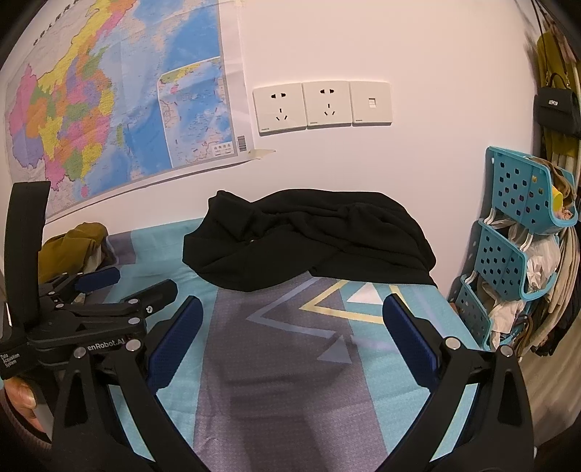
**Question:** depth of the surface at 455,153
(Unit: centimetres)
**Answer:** I'd say 38.2 cm.

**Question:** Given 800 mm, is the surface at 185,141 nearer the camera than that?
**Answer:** yes

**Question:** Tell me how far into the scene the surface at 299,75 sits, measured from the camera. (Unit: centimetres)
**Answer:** The depth is 30.1 cm.

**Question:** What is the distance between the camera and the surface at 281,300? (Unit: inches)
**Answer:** It's roughly 10.6 in from the lens.

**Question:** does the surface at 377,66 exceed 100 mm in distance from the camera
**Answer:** yes

